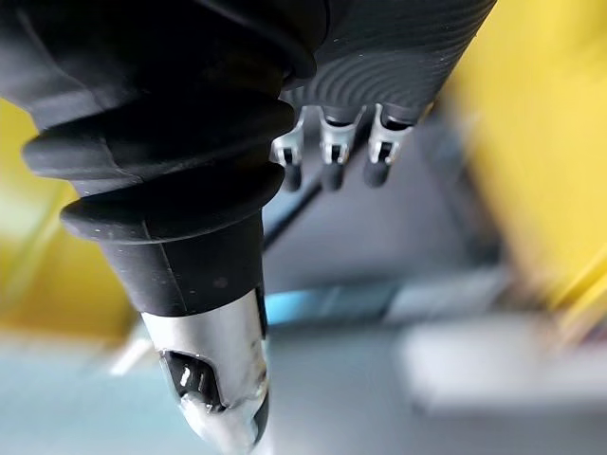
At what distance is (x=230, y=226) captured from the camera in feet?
0.242

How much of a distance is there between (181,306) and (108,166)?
42 mm

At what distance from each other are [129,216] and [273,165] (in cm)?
3.6

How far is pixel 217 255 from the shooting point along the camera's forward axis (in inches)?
2.98

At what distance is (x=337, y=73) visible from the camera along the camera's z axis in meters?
0.086

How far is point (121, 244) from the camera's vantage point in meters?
0.066

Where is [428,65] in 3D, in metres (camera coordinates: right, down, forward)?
(0.040, -0.052, 0.087)

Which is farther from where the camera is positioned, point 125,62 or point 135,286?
point 135,286

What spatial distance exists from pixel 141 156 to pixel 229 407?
0.256ft

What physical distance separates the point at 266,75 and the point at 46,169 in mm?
52

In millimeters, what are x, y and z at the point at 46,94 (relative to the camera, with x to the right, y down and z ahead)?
(-46, -26, 52)

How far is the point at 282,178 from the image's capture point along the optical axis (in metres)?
0.076

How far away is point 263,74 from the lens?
0.206 ft

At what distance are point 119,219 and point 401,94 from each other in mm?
93

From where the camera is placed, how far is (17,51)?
0.045 metres

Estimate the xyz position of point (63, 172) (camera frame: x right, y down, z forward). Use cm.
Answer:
(-4.9, -1.4, 6.1)

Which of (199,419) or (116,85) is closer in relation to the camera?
(116,85)

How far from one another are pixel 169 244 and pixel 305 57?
54 millimetres

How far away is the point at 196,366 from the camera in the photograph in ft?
0.272

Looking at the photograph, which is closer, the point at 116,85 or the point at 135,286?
the point at 116,85

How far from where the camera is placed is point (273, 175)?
0.073 m
